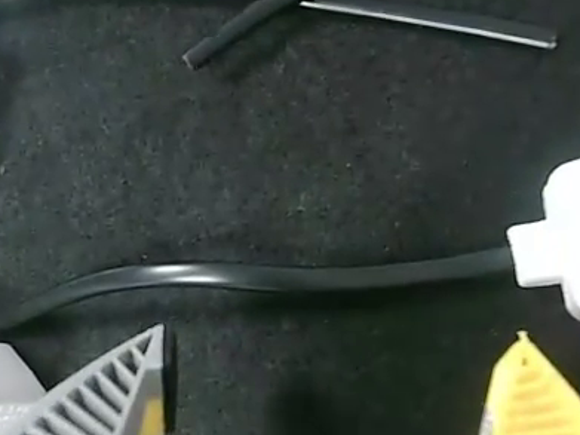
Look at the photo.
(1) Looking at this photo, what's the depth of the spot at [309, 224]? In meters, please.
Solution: Roughly 0.156 m.
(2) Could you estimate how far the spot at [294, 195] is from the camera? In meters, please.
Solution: 0.159 m.
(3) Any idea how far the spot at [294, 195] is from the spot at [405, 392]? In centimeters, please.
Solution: Looks like 5.1 cm.
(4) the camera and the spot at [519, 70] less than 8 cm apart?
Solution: No.
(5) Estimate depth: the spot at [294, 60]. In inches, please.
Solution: Its depth is about 6.6 in.
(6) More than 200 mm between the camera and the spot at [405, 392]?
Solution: No.
